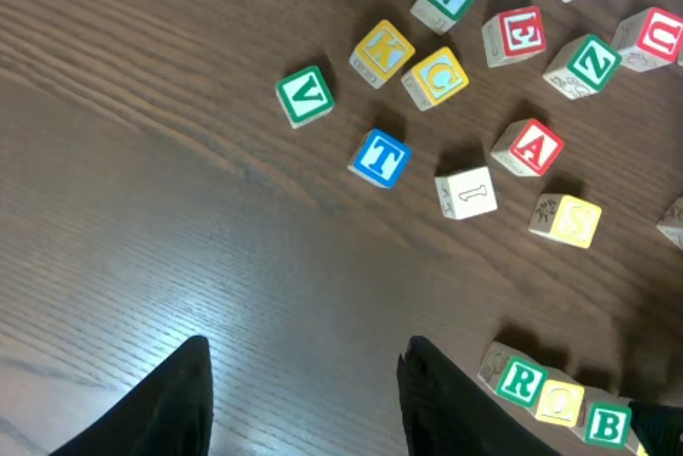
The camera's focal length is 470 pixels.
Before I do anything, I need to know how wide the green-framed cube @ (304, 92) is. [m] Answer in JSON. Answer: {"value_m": 0.033}
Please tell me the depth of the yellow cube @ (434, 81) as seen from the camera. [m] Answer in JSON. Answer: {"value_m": 0.308}
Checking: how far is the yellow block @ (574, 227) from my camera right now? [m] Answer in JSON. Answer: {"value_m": 0.316}
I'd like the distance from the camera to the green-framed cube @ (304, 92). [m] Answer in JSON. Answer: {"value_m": 0.305}
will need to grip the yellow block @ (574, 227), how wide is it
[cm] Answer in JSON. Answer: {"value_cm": 2.8}
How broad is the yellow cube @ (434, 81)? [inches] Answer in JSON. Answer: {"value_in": 1.4}
